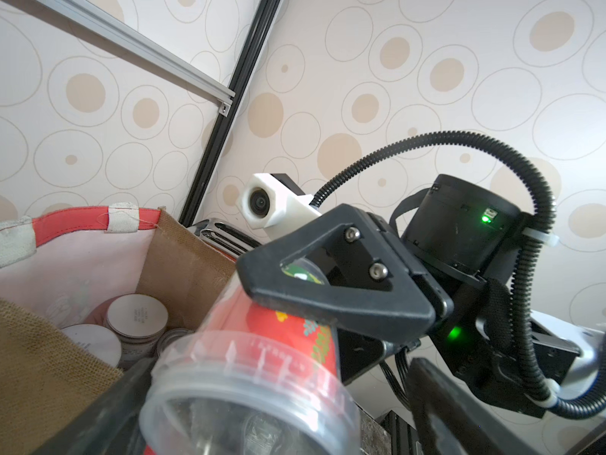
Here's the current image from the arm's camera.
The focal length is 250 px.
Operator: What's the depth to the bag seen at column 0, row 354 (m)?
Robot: 0.156
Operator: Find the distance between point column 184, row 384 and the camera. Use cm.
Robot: 6.2
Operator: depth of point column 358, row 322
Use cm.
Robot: 9.8
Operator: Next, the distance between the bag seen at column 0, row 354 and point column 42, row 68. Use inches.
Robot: 14.8
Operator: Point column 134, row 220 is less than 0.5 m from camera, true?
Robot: Yes
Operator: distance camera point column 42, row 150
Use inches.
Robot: 14.7
